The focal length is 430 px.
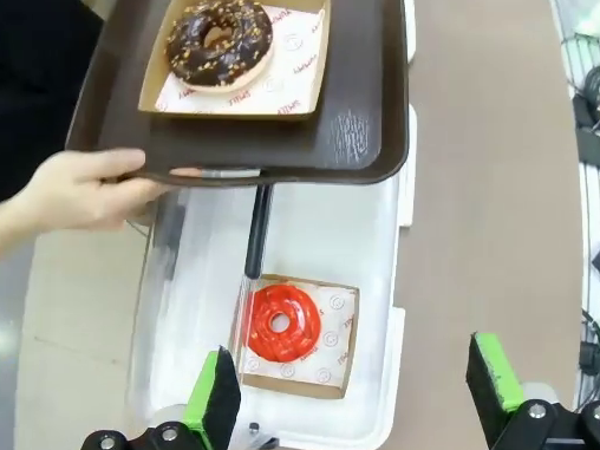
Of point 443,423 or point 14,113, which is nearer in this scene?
point 443,423

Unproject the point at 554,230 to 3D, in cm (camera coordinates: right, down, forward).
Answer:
(33.6, 0.8, 49.8)

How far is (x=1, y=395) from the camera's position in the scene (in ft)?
4.855

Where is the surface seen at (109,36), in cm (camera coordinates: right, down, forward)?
(-19.4, -19.0, 37.4)

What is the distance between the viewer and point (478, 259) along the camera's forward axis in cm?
50.5

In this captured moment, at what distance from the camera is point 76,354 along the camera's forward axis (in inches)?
57.03

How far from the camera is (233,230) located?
55.3 centimetres

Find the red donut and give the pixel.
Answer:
(282, 323)

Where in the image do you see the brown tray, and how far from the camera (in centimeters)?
(357, 113), 33.4 centimeters

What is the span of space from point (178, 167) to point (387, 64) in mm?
195

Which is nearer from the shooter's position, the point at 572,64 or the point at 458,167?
the point at 458,167

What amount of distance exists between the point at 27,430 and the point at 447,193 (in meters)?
1.850

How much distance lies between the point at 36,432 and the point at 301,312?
1.629 meters

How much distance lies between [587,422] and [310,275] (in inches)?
17.59

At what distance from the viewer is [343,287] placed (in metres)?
0.502

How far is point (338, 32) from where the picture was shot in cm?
35.3

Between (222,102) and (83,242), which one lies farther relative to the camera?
(83,242)

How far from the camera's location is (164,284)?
53.2cm

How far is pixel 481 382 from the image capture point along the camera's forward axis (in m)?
0.117
